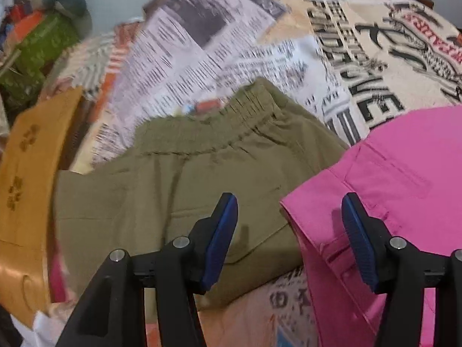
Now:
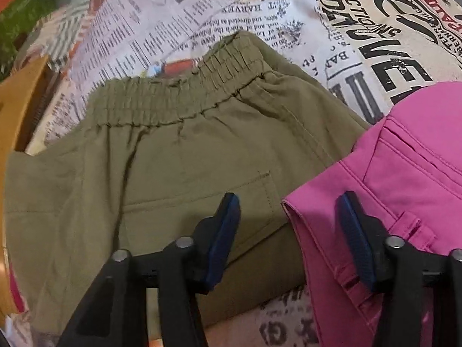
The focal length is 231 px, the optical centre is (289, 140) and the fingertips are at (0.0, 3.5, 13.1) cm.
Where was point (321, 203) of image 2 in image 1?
[313, 205]
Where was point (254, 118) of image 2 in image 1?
[269, 146]
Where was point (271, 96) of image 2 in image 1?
[280, 130]
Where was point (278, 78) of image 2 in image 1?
[286, 117]
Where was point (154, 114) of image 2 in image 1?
[193, 145]
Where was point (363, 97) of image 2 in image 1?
[348, 128]
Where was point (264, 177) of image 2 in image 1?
[276, 190]
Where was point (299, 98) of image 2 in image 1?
[302, 131]
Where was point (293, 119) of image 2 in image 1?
[297, 145]
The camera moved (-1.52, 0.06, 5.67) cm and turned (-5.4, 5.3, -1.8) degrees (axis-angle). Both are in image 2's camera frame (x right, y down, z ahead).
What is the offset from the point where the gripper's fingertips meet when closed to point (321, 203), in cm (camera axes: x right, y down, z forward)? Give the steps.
Match in image 1: (313, 205)
Lens distortion: small
With the camera's turn undone = (313, 205) rotated by (5.4, -5.3, 1.8) degrees = (290, 182)
Parallax in x = 290 - 321 = -31 px
Pixels from centre = 290 - 289 = 1 px
Depth = (focal length * move right - pixels from centre * move ahead) / parallax = (231 * (-1.52) - 1 * 5.67) / (-31) = (-351.12 - 5.67) / (-31) = -356.79 / (-31) = 11.5 cm
Right of the camera = (x - centre x) * depth / focal length = (321 - 289) * 11.5 / 231 = 1.6 cm
Down from the camera = (y - centre y) * depth / focal length = (203 - 140) * 11.5 / 231 = 3.1 cm
Offset = (right, down, depth) - fingertips = (1.6, 3.1, 11.5) - (0.0, 3.5, 13.1) = (1.6, -0.4, -1.6) cm
Is that point where the fingertips would close? yes
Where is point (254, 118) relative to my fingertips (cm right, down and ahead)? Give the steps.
Match in image 1: (269, 146)
Lens distortion: small
With the camera's turn undone = (269, 146) rotated by (5.4, -5.3, 1.8) degrees = (247, 123)
Parallax in x = 247 - 254 = -7 px, too small to triangulate
Depth ~ 16.1 cm
Right of the camera = (x - centre x) * depth / focal length = (254 - 289) * 16.1 / 231 = -2.4 cm
Down from the camera = (y - centre y) * depth / focal length = (118 - 140) * 16.1 / 231 = -1.5 cm
Offset = (right, down, depth) - fingertips = (-2.4, -1.5, 16.1) - (0.0, 3.5, 13.1) = (-2.4, -5.0, 3.0) cm
Is that point where the fingertips would close? no
